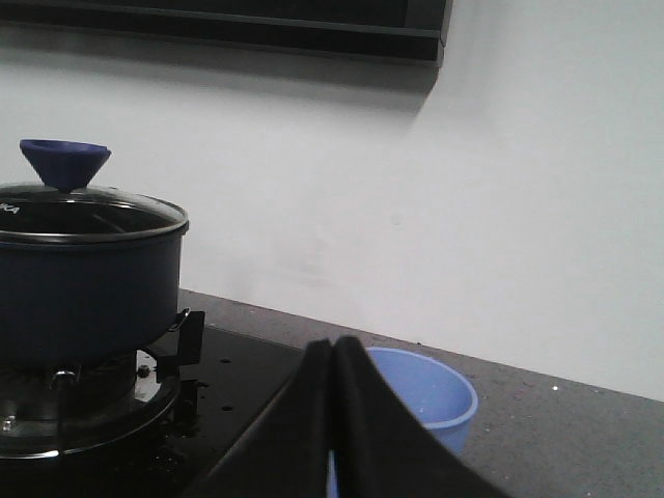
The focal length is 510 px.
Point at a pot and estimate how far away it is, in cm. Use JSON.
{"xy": [90, 253], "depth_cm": 31.1}
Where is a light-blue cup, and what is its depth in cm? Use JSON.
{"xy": [441, 398], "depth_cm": 29.5}
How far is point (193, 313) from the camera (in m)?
0.438
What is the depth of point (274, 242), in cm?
63.1
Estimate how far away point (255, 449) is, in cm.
7.1
